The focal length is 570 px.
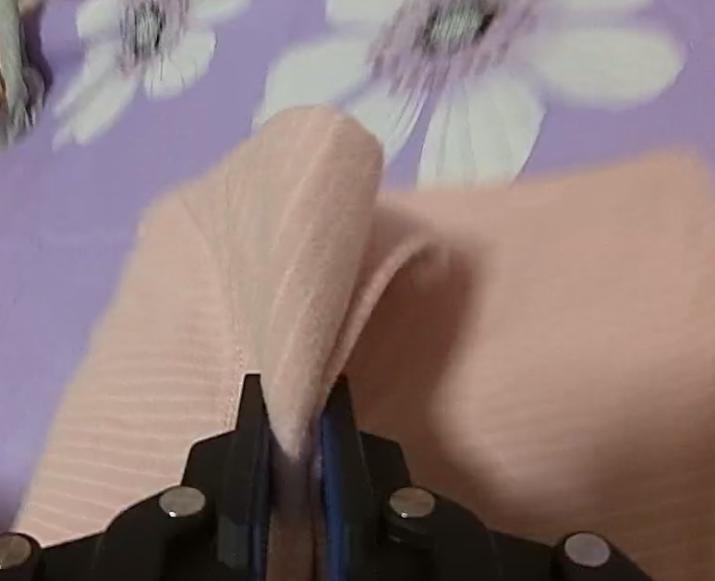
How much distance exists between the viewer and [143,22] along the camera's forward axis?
1.446 ft

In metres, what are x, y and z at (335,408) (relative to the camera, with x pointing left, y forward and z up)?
(0.004, 0.103, -0.022)

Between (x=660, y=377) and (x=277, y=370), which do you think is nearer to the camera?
(x=277, y=370)

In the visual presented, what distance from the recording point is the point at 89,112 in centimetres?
42.0

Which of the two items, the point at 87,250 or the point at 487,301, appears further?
the point at 87,250

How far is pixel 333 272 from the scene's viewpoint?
0.118 meters

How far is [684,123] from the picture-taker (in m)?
0.189

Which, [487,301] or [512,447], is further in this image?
[487,301]

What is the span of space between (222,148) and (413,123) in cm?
11.5

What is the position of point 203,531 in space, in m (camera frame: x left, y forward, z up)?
(0.021, 0.073, -0.034)

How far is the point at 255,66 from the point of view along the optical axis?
1.122ft

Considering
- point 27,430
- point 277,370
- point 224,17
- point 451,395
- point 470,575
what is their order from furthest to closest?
point 224,17, point 27,430, point 451,395, point 277,370, point 470,575

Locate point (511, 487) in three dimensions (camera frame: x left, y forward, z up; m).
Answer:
(-0.039, 0.133, -0.049)

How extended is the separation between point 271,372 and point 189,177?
0.224m

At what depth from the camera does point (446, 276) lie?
0.566 ft

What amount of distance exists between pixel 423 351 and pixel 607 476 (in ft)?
0.209

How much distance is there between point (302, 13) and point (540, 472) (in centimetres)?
33.3

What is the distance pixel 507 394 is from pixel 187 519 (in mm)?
97

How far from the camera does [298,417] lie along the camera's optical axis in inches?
4.06

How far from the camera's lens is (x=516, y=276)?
0.543ft

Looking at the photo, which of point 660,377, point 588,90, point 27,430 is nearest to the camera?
point 660,377

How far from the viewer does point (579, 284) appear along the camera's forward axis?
0.512 feet

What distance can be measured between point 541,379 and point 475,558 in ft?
0.275
